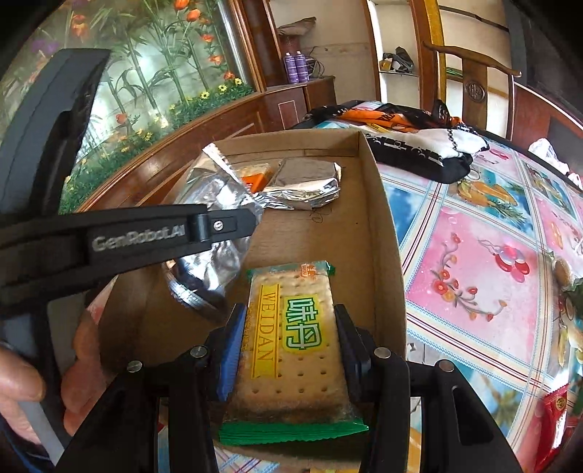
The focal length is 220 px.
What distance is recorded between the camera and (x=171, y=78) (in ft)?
2.272

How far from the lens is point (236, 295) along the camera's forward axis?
0.519ft

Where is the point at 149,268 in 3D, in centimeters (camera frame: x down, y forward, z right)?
(1.6, 18.4, -13.2)

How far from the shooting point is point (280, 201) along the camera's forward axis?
18.9 cm

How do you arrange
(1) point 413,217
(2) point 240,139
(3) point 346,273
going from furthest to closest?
(2) point 240,139 → (1) point 413,217 → (3) point 346,273

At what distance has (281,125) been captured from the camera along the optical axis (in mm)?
1208

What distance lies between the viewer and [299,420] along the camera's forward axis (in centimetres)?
6.6

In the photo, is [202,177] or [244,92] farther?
[244,92]

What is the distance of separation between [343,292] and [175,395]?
119 mm

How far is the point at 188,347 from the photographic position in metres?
0.139

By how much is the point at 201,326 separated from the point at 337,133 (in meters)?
0.248

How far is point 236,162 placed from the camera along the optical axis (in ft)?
0.958

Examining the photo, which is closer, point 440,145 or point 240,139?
point 440,145

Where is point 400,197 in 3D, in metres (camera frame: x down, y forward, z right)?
(-0.056, 0.206, 0.117)

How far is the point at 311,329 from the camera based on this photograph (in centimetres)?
9.9

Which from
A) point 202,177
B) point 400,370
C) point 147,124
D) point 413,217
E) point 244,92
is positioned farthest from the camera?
point 244,92

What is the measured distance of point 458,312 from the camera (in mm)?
118

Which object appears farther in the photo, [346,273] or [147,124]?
[147,124]

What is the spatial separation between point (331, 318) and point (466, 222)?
0.176m

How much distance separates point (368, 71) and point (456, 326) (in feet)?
5.247

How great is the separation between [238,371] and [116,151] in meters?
0.963

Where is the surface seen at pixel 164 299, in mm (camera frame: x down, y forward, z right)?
(42, 171, -107)

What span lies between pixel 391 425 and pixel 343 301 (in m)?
0.101
